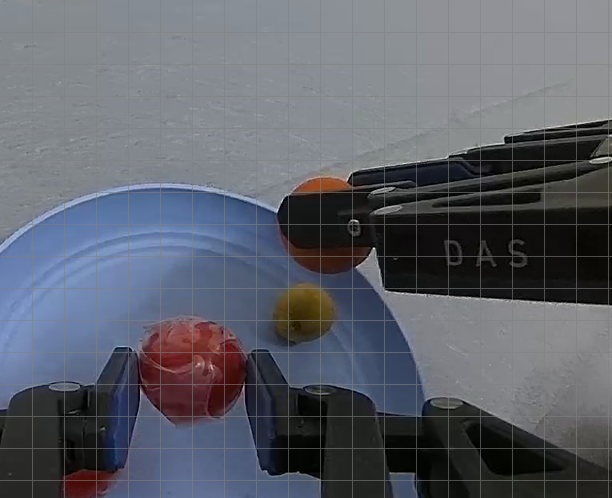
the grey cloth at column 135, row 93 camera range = 31.6 cm
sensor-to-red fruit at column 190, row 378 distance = 14.2 cm
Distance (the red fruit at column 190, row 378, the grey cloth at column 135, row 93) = 22.5 cm
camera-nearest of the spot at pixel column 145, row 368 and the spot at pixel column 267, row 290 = The spot at pixel column 145, row 368
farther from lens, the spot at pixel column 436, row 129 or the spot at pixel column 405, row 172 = The spot at pixel column 436, row 129
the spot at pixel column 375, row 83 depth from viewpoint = 41.0 cm
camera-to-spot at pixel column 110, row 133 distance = 29.4 cm
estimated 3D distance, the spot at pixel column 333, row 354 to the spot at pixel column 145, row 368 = 13.4 cm
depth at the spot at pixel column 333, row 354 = 26.7 cm
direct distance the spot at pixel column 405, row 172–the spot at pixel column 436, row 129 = 21.3 cm
